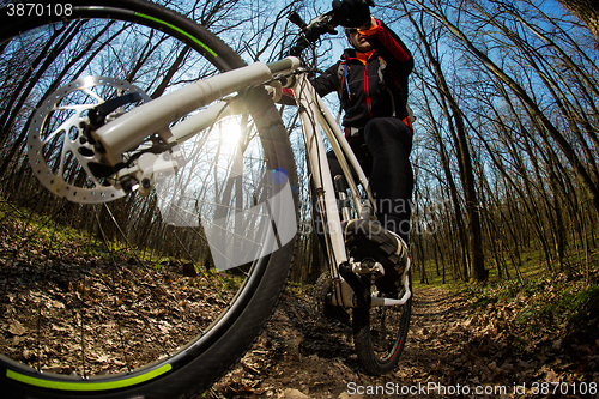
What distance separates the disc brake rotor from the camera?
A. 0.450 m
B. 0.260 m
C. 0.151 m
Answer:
A. 0.450 m
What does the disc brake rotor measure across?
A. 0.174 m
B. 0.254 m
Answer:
A. 0.174 m
